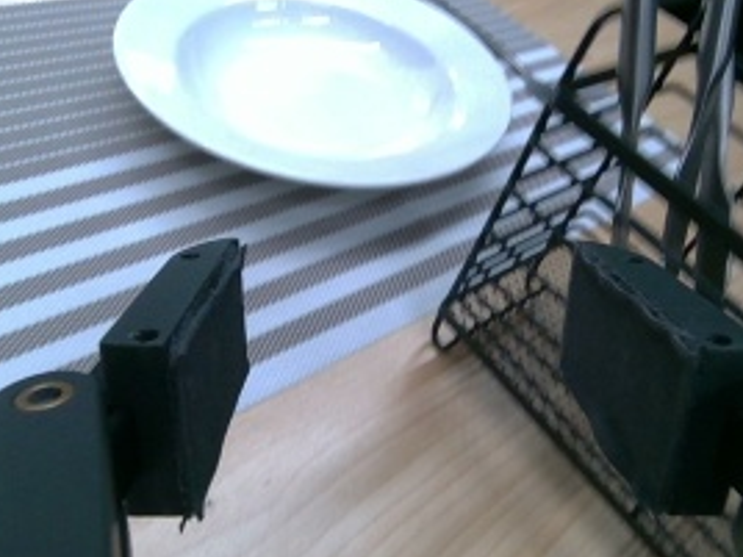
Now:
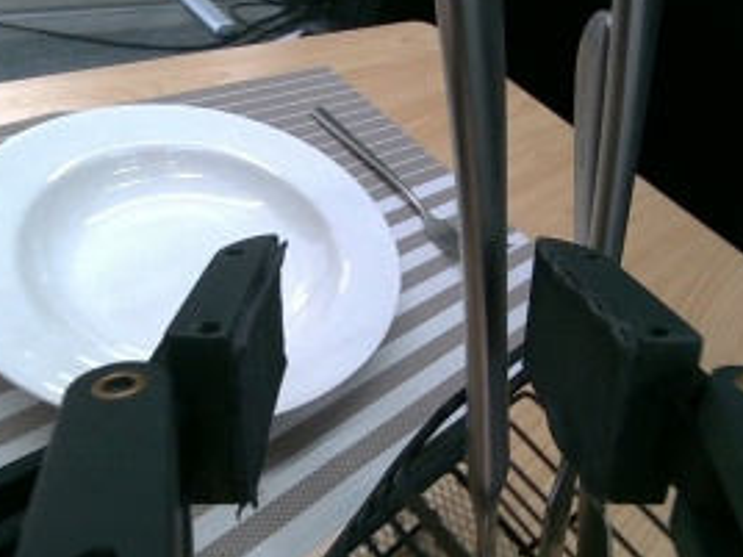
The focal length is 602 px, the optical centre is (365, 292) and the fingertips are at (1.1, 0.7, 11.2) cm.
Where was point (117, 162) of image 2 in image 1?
[258, 3]
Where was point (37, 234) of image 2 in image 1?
[192, 54]
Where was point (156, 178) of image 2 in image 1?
[291, 21]
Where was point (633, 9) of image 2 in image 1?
out of view
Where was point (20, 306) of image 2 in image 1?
[187, 99]
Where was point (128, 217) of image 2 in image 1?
[267, 53]
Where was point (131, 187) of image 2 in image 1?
[269, 27]
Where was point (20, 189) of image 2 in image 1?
[177, 19]
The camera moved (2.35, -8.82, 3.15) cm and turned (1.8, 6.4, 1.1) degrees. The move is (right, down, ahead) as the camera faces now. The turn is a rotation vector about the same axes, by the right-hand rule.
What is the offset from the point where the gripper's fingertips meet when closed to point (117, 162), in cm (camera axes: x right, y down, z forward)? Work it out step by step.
Match in image 1: (258, 3)
Lens distortion: small
With the camera's turn undone = (258, 3) rotated by (-1.8, -6.4, -1.1) degrees = (184, 21)
Parallax in y = 21 - 162 = -141 px
Pixels from centre = 21 - 292 = -271 px
Depth = (focal length * move down - pixels from centre * move ahead) / parallax = (602 * (-8.82) - (-271) * 3.15) / (-141) = (-5309.64 - (-853.65)) / (-141) = -4455.99 / (-141) = 31.6 cm
Right of the camera = (x - centre x) * depth / focal length = (117 - 365) * 31.6 / 602 = -13.0 cm
Down from the camera = (y - centre y) * depth / focal length = (162 - 292) * 31.6 / 602 = -6.8 cm
Offset = (right, down, depth) - fingertips = (-13.0, -6.8, 31.6) - (1.1, 0.7, 11.2) = (-14.1, -7.5, 20.4) cm
Would closing now pinch that exact spot? no
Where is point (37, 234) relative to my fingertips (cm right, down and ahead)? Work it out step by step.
Match in image 1: (192, 54)
Lens distortion: small
With the camera's turn undone = (192, 54) rotated by (-1.8, -6.4, -1.1) degrees = (114, 71)
Parallax in y = 71 - 234 = -163 px
Pixels from centre = 71 - 292 = -221 px
Depth = (focal length * move down - pixels from centre * move ahead) / parallax = (602 * (-8.82) - (-221) * 3.15) / (-163) = (-5309.64 - (-696.15)) / (-163) = -4613.49 / (-163) = 28.3 cm
Right of the camera ~ -15.6 cm
Down from the camera ~ -2.8 cm
Offset = (right, down, depth) - fingertips = (-15.6, -2.8, 28.3) - (1.1, 0.7, 11.2) = (-16.7, -3.5, 17.1) cm
Would closing now pinch that exact spot? no
